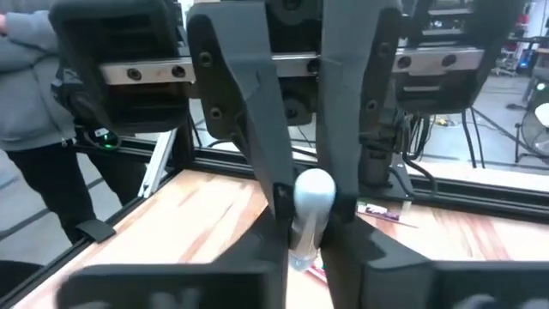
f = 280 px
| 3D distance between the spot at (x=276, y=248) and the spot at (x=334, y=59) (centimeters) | 6.5 |
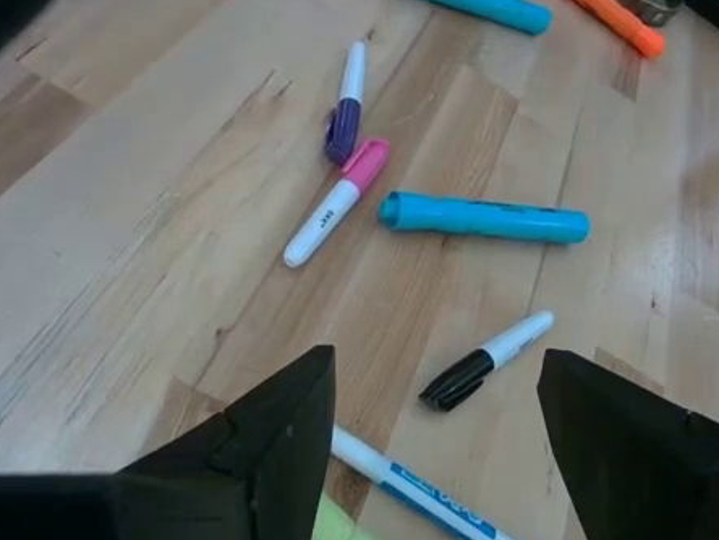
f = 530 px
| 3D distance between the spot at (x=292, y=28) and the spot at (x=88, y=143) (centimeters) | 13.4 |
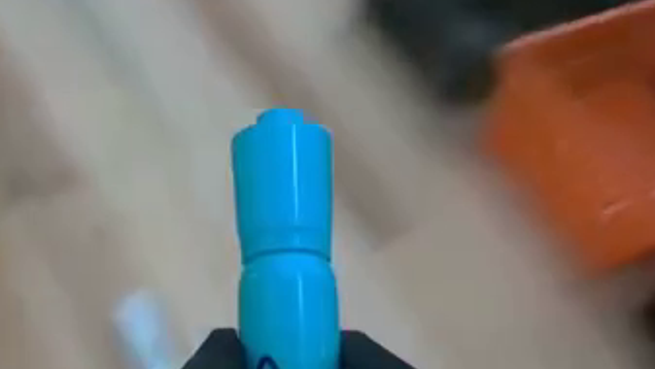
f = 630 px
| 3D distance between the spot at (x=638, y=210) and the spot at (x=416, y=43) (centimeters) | 13.3 |
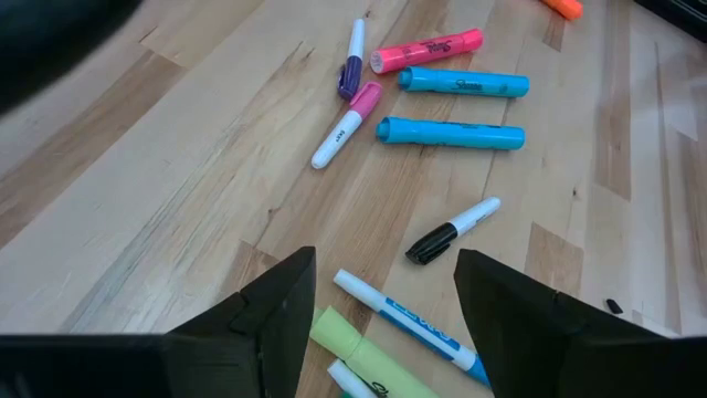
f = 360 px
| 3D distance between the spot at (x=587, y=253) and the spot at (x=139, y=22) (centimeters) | 36.3 |
